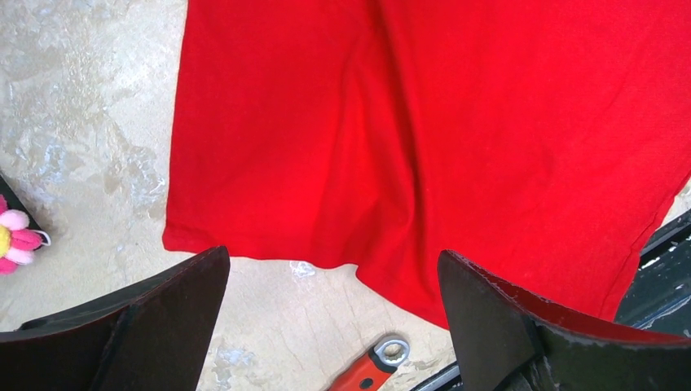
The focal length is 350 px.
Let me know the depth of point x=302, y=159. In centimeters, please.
27.3cm
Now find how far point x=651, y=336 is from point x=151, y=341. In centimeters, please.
10.7cm
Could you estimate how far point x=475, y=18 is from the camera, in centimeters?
25.5cm
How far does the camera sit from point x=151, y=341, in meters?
0.090m
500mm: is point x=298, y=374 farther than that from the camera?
no
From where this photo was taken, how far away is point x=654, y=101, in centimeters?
29.1cm
